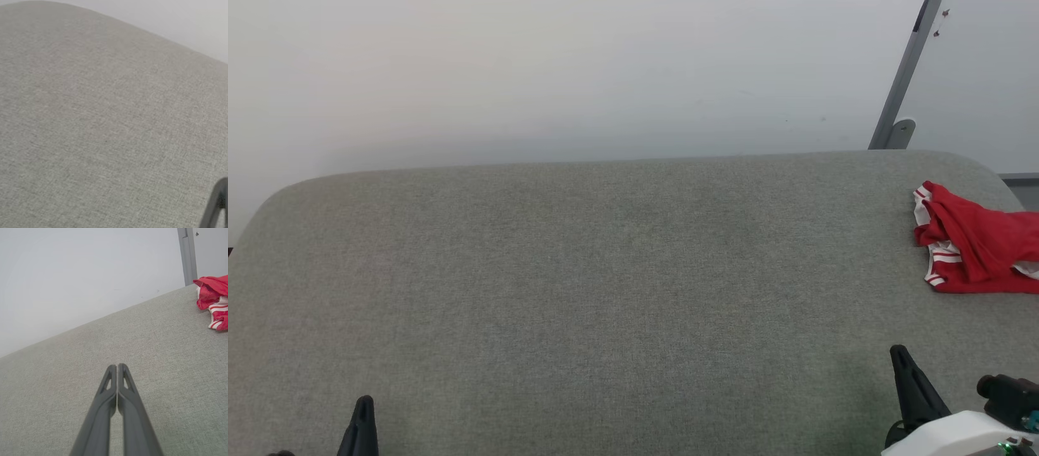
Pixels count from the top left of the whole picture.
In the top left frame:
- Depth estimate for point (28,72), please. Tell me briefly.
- It's 34.3 cm away.
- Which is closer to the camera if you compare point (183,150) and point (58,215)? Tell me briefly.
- Closer: point (58,215)
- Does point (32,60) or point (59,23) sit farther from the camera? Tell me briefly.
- Point (59,23) is further away.
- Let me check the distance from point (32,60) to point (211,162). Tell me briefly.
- Just about 19.6 cm.
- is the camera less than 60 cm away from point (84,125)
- yes
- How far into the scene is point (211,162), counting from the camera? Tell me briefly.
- The camera is 26.7 cm from point (211,162).
